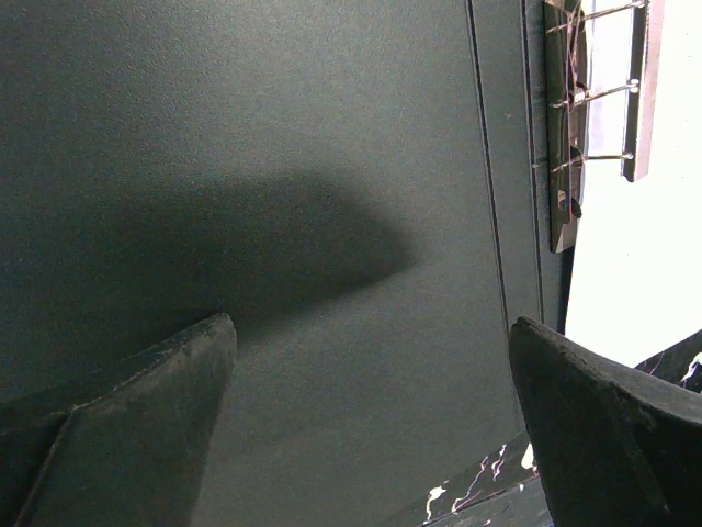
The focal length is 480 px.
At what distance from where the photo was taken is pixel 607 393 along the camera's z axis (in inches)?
3.32

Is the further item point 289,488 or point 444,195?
point 289,488

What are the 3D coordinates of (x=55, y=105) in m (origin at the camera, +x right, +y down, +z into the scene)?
(-0.068, -0.036, 0.112)

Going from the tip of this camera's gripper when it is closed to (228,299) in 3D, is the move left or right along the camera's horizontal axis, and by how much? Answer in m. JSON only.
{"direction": "left", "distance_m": 0.044}

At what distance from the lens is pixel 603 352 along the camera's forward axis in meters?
0.244

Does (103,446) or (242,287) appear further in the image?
(242,287)

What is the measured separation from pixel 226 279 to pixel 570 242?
0.459ft

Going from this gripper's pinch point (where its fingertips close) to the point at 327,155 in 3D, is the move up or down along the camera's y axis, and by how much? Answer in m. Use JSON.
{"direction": "up", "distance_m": 0.051}

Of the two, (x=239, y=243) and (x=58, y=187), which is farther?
(x=239, y=243)

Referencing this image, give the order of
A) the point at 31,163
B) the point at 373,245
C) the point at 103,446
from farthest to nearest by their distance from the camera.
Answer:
the point at 373,245, the point at 31,163, the point at 103,446

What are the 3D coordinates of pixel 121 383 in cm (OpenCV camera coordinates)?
(-4.4, 2.3, 9.3)

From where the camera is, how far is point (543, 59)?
0.156m

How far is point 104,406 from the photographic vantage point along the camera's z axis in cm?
8.3

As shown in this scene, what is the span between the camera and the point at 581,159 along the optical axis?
0.175m

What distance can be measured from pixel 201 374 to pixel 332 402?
2.86 inches

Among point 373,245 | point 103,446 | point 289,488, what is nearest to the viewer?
point 103,446

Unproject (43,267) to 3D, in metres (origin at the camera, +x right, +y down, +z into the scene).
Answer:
(-0.079, 0.001, 0.126)

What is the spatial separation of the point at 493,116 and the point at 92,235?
0.415ft

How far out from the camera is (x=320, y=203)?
14.8 cm

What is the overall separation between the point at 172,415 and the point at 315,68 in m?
0.095

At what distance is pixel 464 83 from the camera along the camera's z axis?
149mm

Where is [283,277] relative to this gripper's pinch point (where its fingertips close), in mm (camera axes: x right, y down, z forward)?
(-28, -15, 5)

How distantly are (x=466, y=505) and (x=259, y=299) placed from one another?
19.3 centimetres

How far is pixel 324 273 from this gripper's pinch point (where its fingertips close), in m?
0.024

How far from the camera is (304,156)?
0.139m

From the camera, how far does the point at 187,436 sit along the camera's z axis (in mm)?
116
